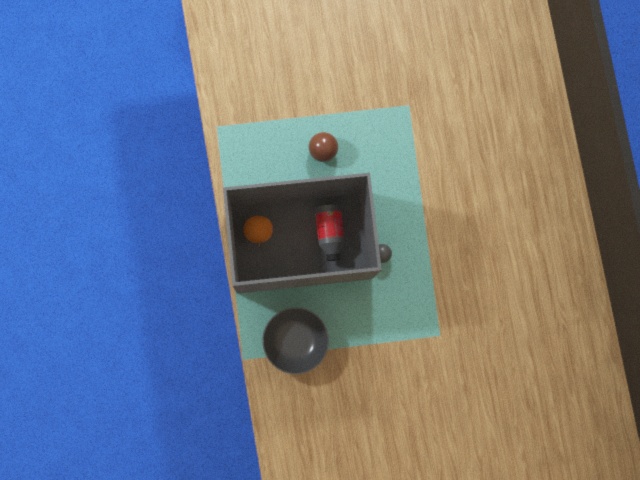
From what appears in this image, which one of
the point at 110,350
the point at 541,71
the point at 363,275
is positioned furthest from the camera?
the point at 110,350

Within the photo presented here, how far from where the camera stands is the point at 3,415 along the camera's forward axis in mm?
2879

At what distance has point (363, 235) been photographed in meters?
2.336

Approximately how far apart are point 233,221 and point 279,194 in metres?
0.149

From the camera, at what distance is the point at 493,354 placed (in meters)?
2.318

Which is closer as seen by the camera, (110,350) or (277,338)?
(277,338)

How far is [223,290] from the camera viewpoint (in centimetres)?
294.3

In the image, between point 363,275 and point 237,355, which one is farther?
point 237,355

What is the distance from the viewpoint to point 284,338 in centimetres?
230.1

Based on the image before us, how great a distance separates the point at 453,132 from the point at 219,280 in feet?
2.920

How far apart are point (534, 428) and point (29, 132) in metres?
1.625

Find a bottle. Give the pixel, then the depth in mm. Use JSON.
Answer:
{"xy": [330, 230], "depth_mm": 2278}

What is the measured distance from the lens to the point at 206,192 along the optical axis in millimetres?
2975

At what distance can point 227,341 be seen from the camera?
2.926 m

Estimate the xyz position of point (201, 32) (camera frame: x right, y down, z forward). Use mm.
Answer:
(-269, -470, 2383)

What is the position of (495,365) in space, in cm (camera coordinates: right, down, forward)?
(38.7, 27.6, 231.5)

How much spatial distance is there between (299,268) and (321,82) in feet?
1.397

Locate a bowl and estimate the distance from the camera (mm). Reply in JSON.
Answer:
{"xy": [295, 340], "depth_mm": 2301}

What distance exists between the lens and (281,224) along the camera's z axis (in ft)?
7.653
